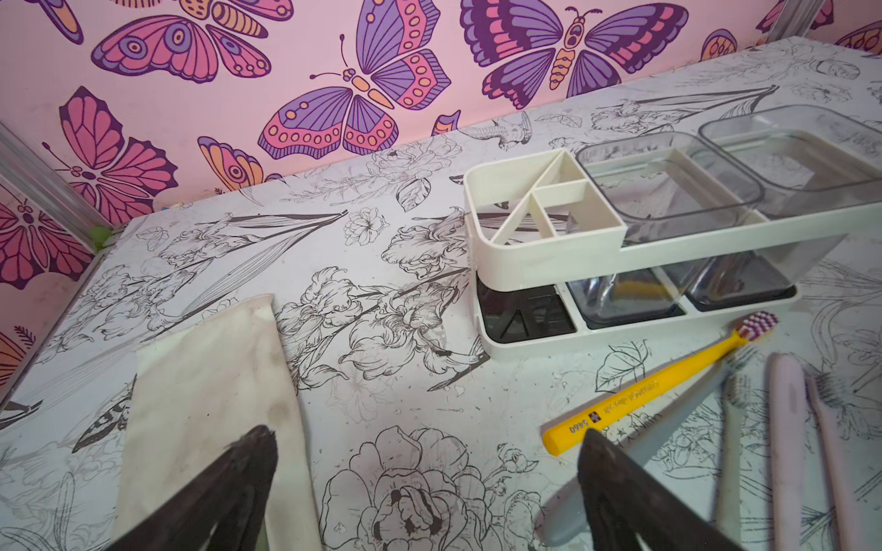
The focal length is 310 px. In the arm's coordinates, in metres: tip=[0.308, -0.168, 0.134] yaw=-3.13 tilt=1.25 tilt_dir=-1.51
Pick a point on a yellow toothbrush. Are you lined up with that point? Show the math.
Yellow toothbrush: pixel (565, 435)
Spot straight below the gripper: (455, 517)
Gap right in the picture ≈ 0.071 m
Gap up in the picture ≈ 0.036 m
Picture right, in the arm's axes = (cos(yaw), sin(yaw)) = (cos(-3.13), sin(-3.13)) = (-1.000, -0.012)
Picture up, in the arm's axes = (-sin(yaw), cos(yaw)) = (0.012, -1.000)
Move = gap right × picture right + gap up × picture up = 0.071 × (-1.000, -0.012) + 0.036 × (0.012, -1.000) = (-0.071, -0.037) m
Target = tip + move = (0.308, -0.168) + (-0.071, -0.037) = (0.237, -0.205) m
Distance to move = √((-0.071)² + (-0.037)²) = 0.080 m
Lined up (within 0.02 m)? 0.080 ≥ 0.02, so no
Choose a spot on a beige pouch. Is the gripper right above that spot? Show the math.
Beige pouch: pixel (212, 387)
Spot straight below the gripper: (455, 517)
Gap right in the picture ≈ -0.191 m
Gap up in the picture ≈ 0.083 m
Picture right, in the arm's axes = (cos(yaw), sin(yaw)) = (cos(-3.13), sin(-3.13)) = (-1.000, -0.012)
Picture up, in the arm's axes = (-sin(yaw), cos(yaw)) = (0.012, -1.000)
Move = gap right × picture right + gap up × picture up = -0.191 × (-1.000, -0.012) + 0.083 × (0.012, -1.000) = (0.192, -0.081) m
Target = tip + move = (0.308, -0.168) + (0.192, -0.081) = (0.500, -0.249) m
Distance to move = √(0.192² + (-0.081)²) = 0.208 m
Lined up (within 0.02 m)? 0.208 ≥ 0.02, so no
